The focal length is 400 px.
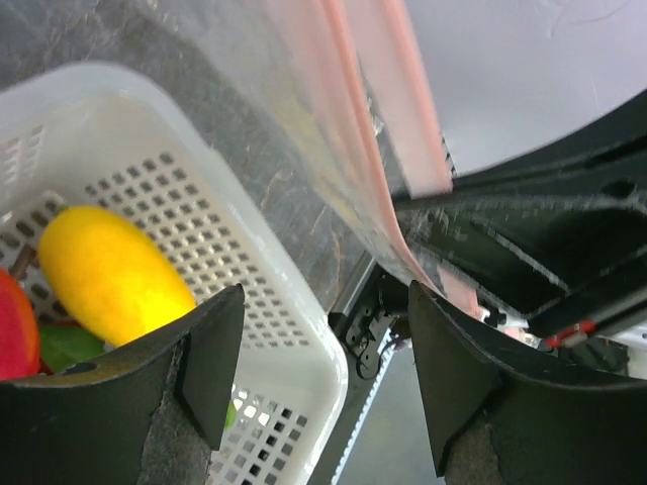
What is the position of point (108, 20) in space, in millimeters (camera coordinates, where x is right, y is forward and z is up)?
(-150, 265, 151)

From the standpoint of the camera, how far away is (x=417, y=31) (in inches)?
22.08

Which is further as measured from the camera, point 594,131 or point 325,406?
point 325,406

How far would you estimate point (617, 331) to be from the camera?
0.497ft

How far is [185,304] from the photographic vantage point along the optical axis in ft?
0.794

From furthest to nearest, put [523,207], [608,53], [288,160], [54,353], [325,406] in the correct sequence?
1. [608,53]
2. [288,160]
3. [325,406]
4. [54,353]
5. [523,207]

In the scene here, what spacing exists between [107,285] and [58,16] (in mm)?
177

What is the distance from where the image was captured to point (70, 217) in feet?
0.655

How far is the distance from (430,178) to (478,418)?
84mm

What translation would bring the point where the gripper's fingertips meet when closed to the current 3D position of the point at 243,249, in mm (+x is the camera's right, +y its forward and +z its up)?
(-49, 86, 16)

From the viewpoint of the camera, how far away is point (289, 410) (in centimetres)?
29.3

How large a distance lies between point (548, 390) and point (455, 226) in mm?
96

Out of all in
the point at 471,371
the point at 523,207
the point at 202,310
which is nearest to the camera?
the point at 471,371

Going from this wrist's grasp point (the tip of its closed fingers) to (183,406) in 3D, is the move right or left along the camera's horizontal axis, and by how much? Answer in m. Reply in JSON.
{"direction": "left", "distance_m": 0.031}

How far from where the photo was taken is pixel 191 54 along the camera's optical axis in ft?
1.030

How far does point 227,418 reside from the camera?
25.7 centimetres

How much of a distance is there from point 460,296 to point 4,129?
0.619 ft

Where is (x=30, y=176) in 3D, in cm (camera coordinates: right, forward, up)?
(-15.6, 20.5, 3.5)

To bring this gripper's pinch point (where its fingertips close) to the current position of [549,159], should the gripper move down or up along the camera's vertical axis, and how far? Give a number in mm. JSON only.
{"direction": "up", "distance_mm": 50}

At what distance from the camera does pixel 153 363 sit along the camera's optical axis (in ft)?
0.253

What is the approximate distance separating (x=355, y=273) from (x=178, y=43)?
30.0cm

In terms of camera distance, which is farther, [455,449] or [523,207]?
[523,207]

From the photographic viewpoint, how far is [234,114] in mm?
346

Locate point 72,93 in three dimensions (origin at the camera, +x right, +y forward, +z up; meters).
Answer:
(-0.103, 0.158, 0.061)

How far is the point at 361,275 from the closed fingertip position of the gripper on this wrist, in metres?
0.340

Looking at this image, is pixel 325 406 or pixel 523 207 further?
pixel 325 406

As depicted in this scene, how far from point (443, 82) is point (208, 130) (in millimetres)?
416
